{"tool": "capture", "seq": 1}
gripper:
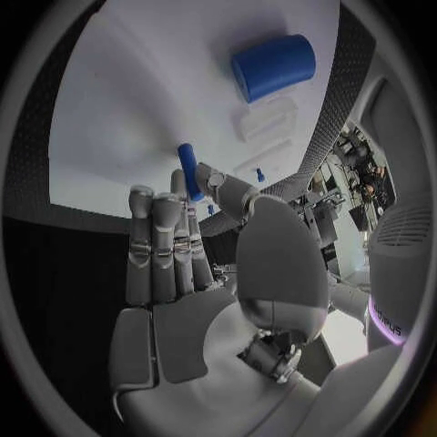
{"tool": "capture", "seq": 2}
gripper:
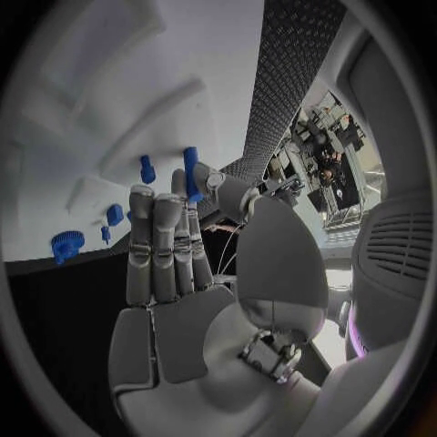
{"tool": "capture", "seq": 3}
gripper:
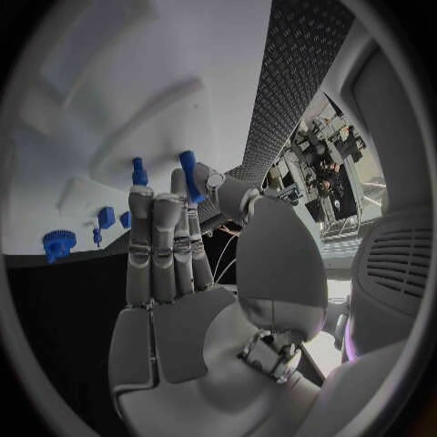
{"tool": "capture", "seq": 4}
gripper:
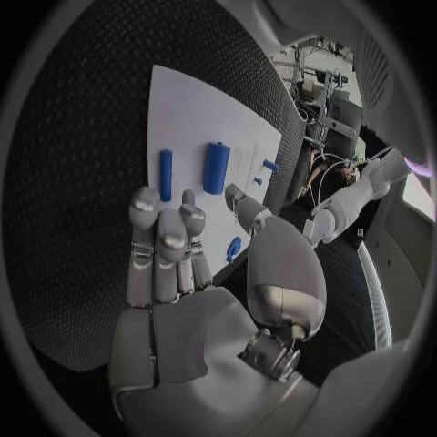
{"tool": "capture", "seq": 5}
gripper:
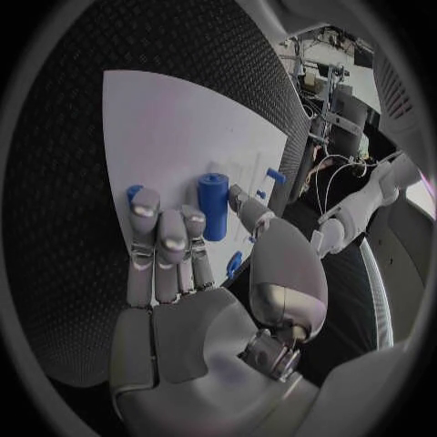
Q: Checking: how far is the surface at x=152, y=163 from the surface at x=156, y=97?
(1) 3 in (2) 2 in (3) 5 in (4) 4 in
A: (2) 2 in
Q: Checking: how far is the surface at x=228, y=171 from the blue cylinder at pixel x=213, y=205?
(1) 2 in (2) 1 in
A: (1) 2 in
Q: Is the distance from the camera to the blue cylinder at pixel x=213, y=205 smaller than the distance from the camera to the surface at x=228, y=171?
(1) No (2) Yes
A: (2) Yes
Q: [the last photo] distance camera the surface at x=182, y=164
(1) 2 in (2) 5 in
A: (2) 5 in
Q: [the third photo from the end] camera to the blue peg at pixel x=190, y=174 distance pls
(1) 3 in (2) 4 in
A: (2) 4 in
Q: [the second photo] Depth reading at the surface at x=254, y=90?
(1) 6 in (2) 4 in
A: (2) 4 in
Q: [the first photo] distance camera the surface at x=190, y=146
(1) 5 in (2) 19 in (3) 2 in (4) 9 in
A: (1) 5 in
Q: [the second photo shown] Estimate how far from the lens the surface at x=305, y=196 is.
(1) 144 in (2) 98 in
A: (2) 98 in
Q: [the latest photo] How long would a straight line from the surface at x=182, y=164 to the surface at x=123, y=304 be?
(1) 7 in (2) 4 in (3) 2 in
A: (1) 7 in
